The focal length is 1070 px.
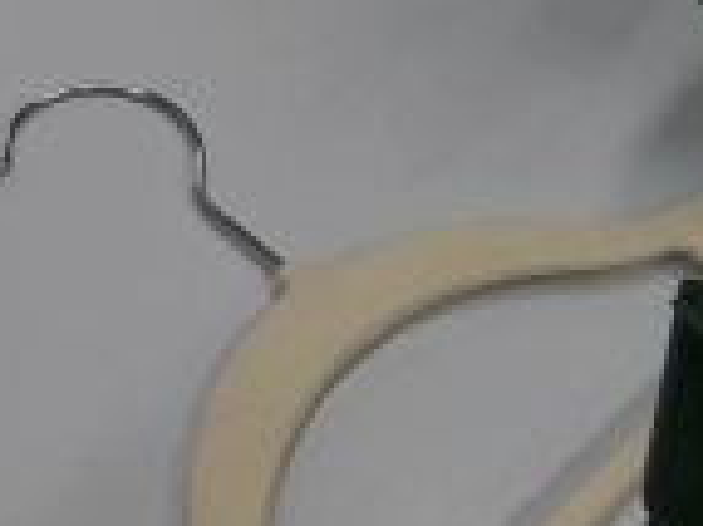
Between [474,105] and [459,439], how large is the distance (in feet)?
0.335

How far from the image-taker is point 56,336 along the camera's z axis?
20.8cm

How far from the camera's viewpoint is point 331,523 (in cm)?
19.5

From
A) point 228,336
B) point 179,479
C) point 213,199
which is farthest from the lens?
point 213,199

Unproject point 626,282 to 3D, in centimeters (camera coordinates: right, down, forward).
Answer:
(5.7, 0.4, 25.2)

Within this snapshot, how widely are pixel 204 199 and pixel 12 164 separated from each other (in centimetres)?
4.5

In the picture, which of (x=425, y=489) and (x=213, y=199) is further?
(x=213, y=199)

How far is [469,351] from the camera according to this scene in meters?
0.229

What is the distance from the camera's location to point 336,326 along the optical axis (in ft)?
0.727

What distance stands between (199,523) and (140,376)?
0.035 metres

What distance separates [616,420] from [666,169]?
0.264 feet

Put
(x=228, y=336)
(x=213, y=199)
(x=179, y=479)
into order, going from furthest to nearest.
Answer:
(x=213, y=199)
(x=228, y=336)
(x=179, y=479)

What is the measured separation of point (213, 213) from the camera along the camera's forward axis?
0.239 m

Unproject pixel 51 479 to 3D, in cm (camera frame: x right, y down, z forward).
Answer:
(-5.4, 3.9, 18.7)

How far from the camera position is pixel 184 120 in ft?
0.847

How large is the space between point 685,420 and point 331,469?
114 millimetres

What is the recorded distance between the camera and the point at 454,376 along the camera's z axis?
8.82 inches

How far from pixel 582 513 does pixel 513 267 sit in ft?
0.181

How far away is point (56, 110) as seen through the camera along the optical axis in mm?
252

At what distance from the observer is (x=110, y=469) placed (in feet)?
0.627

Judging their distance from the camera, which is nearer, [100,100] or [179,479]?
[179,479]

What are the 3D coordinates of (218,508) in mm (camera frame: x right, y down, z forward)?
(-23, 43, 188)

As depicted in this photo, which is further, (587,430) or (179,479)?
(587,430)
